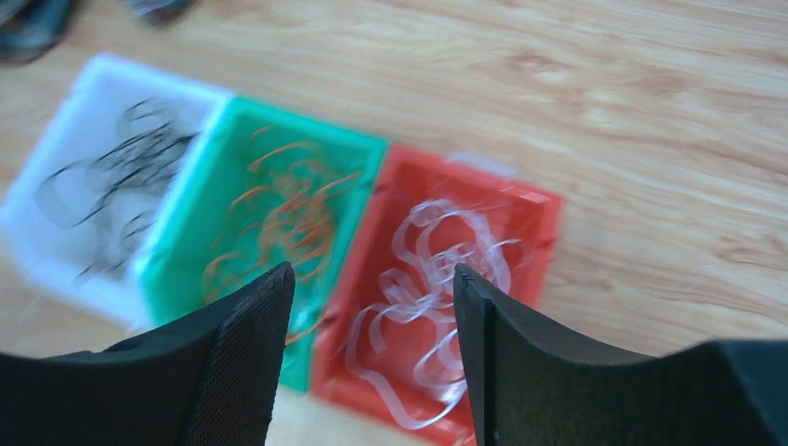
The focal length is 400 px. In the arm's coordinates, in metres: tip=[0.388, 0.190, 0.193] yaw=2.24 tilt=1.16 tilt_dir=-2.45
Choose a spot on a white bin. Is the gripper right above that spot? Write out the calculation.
White bin: at (53, 245)
Where the gripper would land: (395, 309)
Offset right in the picture ≈ -0.266 m
Offset up in the picture ≈ 0.046 m
Picture right, in the arm's axes = (cos(yaw), sin(yaw)) = (cos(2.24), sin(2.24)) = (-0.620, 0.784)
Picture up, in the arm's axes = (-sin(yaw), cos(yaw)) = (-0.784, -0.620)
Move = offset right * picture right + offset up * picture up = -0.266 * (-0.620, 0.784) + 0.046 * (-0.784, -0.620) = (0.129, -0.237) m
New position = tip + move = (0.388, 0.190) + (0.129, -0.237) = (0.517, -0.047) m
Distance to move = sqrt(0.129^2 + (-0.237)^2) = 0.270 m
Lined up (within 0.02 m)? 0.270 >= 0.02, so no
